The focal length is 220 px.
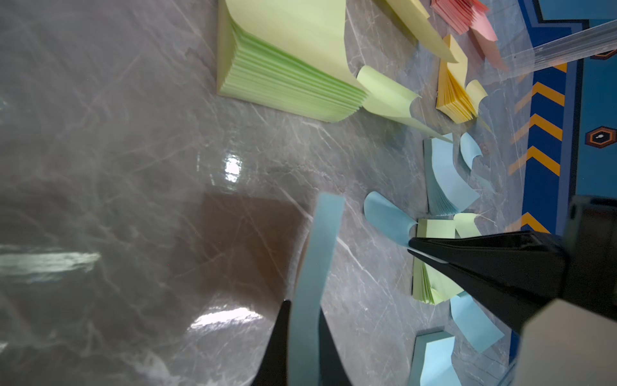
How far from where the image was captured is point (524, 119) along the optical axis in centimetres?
49.9

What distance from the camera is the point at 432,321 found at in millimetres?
253

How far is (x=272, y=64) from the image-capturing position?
0.298 ft

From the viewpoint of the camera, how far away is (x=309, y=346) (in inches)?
2.77

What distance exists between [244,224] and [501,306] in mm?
151

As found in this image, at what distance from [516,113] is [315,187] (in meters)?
0.553

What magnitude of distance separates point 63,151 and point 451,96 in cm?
29.3

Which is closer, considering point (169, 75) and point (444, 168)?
point (169, 75)

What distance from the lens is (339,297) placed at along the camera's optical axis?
0.160 meters

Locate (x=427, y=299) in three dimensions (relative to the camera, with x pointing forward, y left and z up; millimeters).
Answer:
(209, -123, -100)

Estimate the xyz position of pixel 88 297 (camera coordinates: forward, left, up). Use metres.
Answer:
(0.081, 0.080, -0.038)

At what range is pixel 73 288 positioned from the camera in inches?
3.09

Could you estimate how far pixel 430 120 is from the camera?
0.755ft

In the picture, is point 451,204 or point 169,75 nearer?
point 169,75

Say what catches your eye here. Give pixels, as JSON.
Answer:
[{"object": "blue page", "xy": [317, 251]}]

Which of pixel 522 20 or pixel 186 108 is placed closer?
pixel 186 108

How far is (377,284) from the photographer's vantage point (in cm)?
18.6

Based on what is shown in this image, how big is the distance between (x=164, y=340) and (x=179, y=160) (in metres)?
0.075
